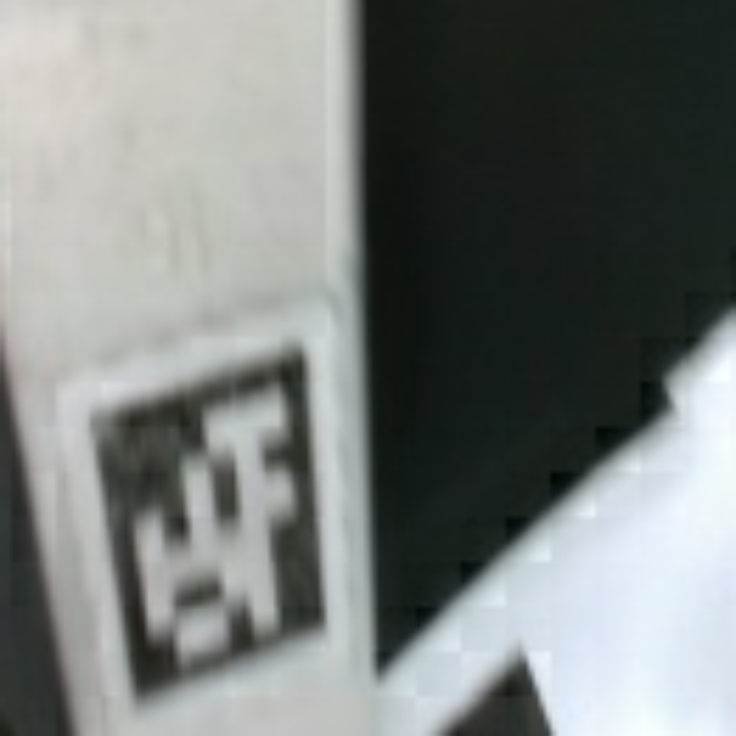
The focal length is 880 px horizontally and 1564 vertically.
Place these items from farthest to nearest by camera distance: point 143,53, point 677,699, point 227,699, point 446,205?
point 677,699, point 446,205, point 227,699, point 143,53

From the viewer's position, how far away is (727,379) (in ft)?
0.435

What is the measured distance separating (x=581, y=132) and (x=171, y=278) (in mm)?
61

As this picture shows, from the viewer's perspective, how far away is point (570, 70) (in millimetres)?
113

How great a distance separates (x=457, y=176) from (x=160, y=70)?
5.1 cm

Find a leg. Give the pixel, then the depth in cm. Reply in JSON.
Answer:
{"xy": [176, 272], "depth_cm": 7.6}

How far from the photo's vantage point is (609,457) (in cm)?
13.2

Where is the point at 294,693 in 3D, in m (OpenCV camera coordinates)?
(-0.008, 0.019, 0.093)

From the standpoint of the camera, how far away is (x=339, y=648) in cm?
9.3

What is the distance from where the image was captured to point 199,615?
0.088m

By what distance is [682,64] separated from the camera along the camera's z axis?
0.116 m

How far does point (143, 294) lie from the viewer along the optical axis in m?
0.076

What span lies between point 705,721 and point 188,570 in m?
0.102

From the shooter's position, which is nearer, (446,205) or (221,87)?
(221,87)

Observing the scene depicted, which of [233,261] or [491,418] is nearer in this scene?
[233,261]

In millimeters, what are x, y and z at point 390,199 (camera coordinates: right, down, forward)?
(3, -12, 112)

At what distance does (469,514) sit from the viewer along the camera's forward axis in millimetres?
129
